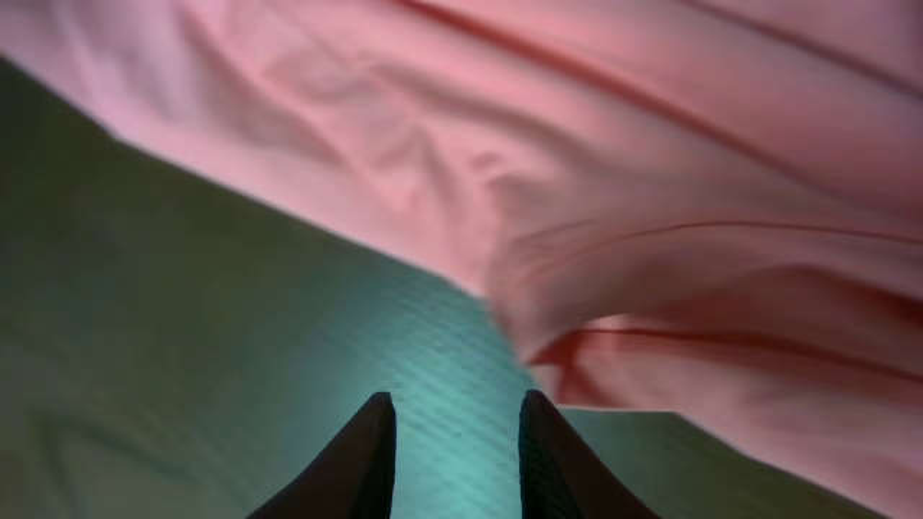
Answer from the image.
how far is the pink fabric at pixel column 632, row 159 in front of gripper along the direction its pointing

Approx. 0.060 m.

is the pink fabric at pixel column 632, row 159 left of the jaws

No.

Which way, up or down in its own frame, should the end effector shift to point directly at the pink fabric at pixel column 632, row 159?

Up.

